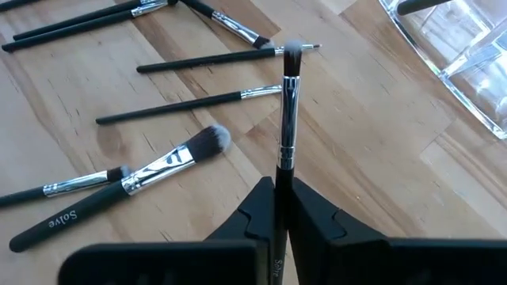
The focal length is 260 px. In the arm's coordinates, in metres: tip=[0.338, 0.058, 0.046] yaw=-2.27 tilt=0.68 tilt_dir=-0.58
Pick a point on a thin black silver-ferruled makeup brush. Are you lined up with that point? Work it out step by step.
Thin black silver-ferruled makeup brush: at (293, 51)
Spot straight below the gripper: (283, 186)
Error right in the picture ≈ 0.005 m
Error up in the picture ≈ 0.037 m
Picture right, in the arm's axes = (cos(yaw), sin(yaw)) = (cos(-2.27), sin(-2.27)) = (-0.644, -0.765)
Picture up, in the arm's axes = (-sin(yaw), cos(yaw)) = (0.765, -0.644)
Move = error right * picture right + error up * picture up = 0.005 * (-0.644, -0.765) + 0.037 * (0.765, -0.644) = (0.025, -0.028) m
Target = tip + move = (0.338, 0.058) + (0.025, -0.028) = (0.363, 0.030) m
Length of the move = sqrt(0.025^2 + (-0.028)^2) = 0.038 m
Lined up (within 0.02 m)? 0.038 >= 0.02, so no
